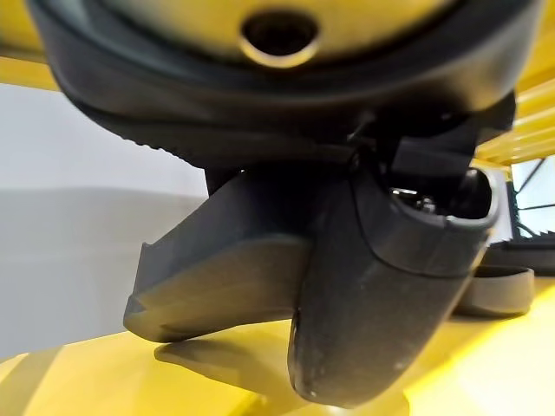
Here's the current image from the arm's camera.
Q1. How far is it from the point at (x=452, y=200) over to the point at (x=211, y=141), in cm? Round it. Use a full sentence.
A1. The distance from the point at (x=452, y=200) to the point at (x=211, y=141) is 7 cm.

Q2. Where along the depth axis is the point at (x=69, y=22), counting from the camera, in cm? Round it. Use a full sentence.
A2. From where the picture was taken, the point at (x=69, y=22) is about 5 cm away.

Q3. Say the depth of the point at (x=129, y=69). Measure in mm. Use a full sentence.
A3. The camera sees the point at (x=129, y=69) at a depth of 55 mm.

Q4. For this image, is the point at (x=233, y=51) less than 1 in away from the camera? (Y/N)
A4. N

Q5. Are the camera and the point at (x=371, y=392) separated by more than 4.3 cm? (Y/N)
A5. Y

